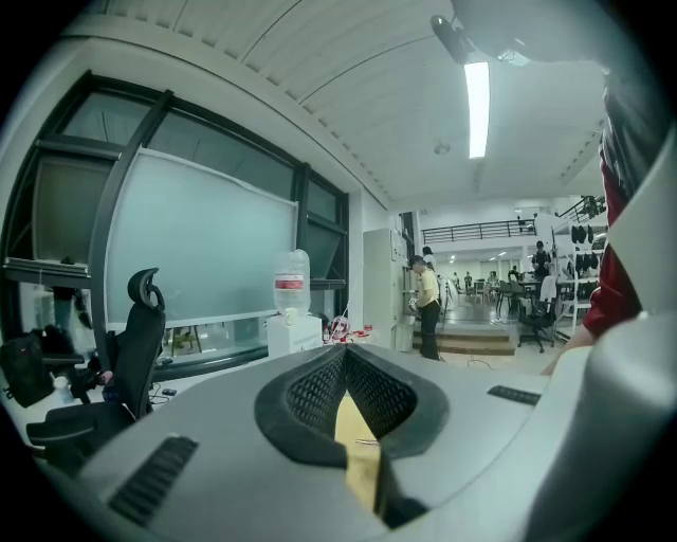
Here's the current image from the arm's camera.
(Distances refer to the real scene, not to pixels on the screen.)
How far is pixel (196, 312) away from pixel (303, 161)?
Close to 194.0 cm.
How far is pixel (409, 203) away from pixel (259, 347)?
Close to 345.5 cm.
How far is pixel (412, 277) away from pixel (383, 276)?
Close to 86.9 cm.
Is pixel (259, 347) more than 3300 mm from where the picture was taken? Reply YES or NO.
NO
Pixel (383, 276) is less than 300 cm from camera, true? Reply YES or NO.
YES
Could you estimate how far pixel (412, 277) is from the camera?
About 263.6 cm from the camera.
